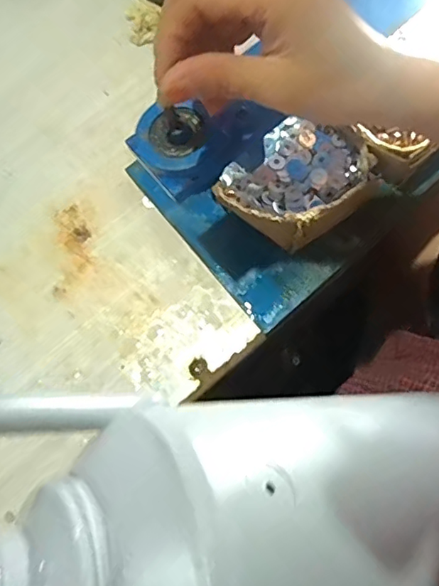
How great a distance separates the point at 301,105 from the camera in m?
0.237

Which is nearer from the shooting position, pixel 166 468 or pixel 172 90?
pixel 172 90

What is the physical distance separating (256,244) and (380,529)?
0.811 ft

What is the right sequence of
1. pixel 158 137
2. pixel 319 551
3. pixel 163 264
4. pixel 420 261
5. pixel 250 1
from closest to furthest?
1. pixel 250 1
2. pixel 319 551
3. pixel 158 137
4. pixel 163 264
5. pixel 420 261

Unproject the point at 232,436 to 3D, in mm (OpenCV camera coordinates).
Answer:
(8, 67, 275)

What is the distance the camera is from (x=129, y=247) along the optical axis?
0.490 m

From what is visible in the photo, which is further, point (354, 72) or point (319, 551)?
point (319, 551)

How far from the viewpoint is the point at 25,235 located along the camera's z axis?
0.508m

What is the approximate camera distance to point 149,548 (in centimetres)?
23.2

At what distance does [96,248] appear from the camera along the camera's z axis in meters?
0.495

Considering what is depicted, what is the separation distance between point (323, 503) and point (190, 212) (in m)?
0.279

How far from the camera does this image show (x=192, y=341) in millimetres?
466

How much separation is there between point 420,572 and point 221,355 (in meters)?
0.216

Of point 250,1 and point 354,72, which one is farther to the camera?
point 354,72

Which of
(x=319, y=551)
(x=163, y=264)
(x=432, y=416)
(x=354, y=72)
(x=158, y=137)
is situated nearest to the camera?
(x=354, y=72)

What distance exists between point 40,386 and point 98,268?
108 millimetres

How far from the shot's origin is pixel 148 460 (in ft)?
0.838

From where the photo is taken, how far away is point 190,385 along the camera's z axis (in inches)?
18.13

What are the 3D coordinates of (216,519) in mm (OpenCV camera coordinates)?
(0, 91, 241)

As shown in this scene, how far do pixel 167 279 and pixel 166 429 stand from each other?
0.735 feet

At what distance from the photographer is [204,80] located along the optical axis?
0.225 meters

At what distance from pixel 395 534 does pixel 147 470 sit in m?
0.130

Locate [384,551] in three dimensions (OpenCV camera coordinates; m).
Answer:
(0.081, 0.121, 0.276)
